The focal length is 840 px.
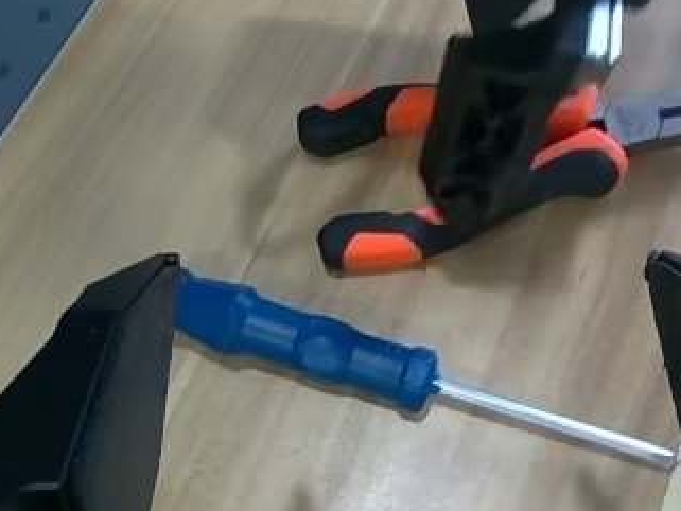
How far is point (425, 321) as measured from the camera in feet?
0.816

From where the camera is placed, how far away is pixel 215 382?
0.247 metres

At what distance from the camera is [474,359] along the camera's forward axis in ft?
0.793

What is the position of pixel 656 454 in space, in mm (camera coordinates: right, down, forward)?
(87, 55, 224)

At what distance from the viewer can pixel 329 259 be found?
0.837 ft

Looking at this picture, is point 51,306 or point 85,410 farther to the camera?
point 51,306

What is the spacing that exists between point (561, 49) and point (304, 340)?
0.109 m

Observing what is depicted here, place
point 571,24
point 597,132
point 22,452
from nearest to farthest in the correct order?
point 22,452, point 571,24, point 597,132

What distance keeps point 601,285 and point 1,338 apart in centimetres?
18.2

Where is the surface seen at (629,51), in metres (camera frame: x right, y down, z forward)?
(0.099, -0.070, 0.283)

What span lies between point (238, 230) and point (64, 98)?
0.083m

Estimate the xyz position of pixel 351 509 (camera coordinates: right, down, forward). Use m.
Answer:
(0.003, 0.069, 0.226)

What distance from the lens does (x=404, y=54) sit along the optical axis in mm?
293

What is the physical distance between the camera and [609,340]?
23.9 centimetres

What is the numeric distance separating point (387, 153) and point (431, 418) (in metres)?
0.090

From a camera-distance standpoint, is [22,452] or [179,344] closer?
[22,452]

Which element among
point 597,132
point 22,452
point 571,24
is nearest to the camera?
point 22,452

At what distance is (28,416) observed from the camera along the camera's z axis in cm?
8.7

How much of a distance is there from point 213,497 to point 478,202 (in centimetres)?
10.8

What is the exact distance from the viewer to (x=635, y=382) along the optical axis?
234 millimetres

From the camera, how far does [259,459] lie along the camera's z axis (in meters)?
0.235
